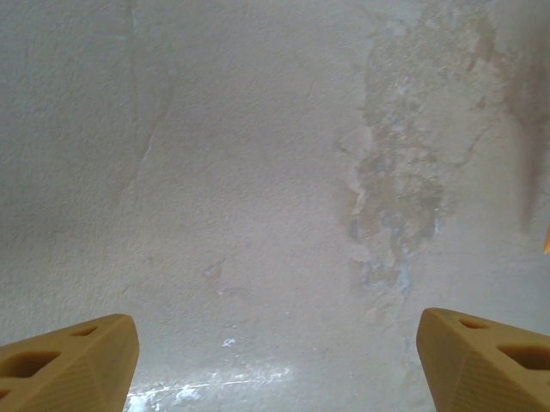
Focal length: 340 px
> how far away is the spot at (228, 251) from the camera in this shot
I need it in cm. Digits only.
15.4
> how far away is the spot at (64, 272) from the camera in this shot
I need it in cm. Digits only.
12.4
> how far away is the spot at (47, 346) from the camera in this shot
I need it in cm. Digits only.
7.3
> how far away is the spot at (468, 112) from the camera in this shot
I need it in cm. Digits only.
23.1
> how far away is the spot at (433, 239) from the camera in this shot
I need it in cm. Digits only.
22.1
